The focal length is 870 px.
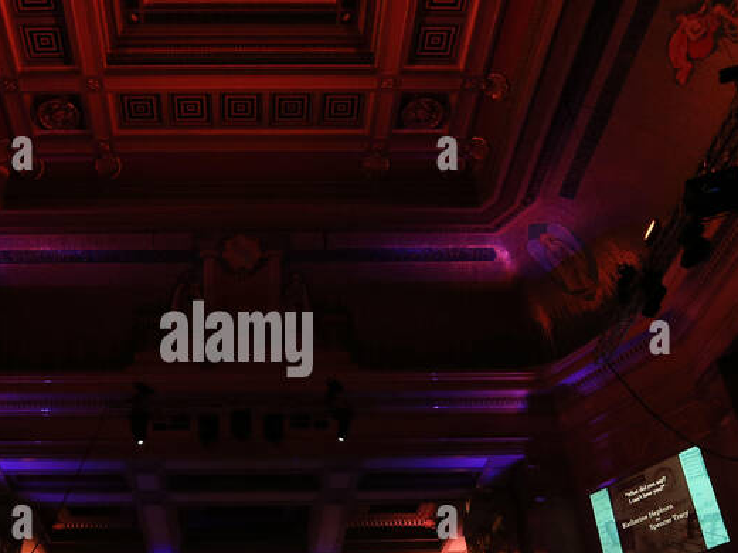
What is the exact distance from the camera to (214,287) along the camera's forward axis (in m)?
17.3

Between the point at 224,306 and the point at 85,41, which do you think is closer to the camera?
the point at 85,41

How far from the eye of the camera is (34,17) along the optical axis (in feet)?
46.8

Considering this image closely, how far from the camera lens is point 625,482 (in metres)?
15.5

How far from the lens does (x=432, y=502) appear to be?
20237mm

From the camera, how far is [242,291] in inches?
685

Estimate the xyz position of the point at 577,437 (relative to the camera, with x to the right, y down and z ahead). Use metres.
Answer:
(3.81, 3.08, 16.73)

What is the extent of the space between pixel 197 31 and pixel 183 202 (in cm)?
324

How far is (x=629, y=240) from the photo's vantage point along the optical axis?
1633cm

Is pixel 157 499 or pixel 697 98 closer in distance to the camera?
pixel 697 98

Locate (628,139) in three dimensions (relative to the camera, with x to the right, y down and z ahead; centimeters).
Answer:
(409, -209, 1544)

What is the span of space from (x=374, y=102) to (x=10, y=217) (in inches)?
284

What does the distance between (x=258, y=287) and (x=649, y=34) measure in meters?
7.94

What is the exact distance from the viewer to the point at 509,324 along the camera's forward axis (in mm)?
18392

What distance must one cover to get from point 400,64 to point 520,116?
2253 millimetres

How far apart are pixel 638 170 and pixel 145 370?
930cm

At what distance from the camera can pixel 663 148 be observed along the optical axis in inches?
589

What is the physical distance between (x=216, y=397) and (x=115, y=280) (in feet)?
11.8

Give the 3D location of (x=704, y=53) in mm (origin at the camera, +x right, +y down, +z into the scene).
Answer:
(4589, -3001, 13718)

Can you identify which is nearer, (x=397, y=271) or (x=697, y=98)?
(x=697, y=98)

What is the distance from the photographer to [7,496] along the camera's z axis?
16432 mm
